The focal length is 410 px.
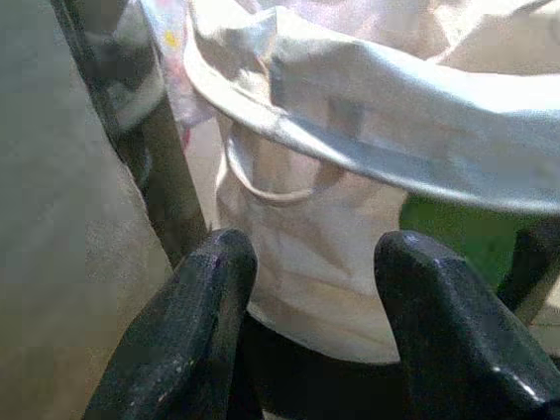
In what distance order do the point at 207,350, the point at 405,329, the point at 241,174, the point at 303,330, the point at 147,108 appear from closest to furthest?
the point at 207,350
the point at 405,329
the point at 147,108
the point at 241,174
the point at 303,330

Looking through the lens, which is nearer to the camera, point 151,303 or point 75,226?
point 151,303

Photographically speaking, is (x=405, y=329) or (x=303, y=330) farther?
(x=303, y=330)

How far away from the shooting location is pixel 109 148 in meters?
0.158

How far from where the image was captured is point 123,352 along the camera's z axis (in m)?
0.064

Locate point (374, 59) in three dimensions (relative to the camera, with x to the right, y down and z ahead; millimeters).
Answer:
(44, -69, 185)

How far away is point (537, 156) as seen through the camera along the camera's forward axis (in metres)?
0.187

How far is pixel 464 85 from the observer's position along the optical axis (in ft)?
0.588

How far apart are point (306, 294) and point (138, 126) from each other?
21.2 centimetres

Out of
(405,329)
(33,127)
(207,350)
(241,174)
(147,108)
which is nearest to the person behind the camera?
(207,350)

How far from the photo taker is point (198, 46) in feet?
0.962

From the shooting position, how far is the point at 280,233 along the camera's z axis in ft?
1.033

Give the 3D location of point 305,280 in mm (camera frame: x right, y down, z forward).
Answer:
(22, 61, 342)

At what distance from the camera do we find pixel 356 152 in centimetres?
20.9

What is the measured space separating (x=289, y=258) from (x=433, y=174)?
154mm

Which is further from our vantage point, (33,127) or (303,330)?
(303,330)

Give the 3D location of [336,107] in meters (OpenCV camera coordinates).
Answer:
(0.029, -0.053, 0.207)

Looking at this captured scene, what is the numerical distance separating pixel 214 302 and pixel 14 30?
4.00 inches

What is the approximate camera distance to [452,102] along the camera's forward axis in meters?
0.181

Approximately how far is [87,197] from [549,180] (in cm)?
20.1

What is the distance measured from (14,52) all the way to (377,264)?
0.382ft

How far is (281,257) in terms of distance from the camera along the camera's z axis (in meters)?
0.331

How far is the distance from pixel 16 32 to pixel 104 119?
0.048m
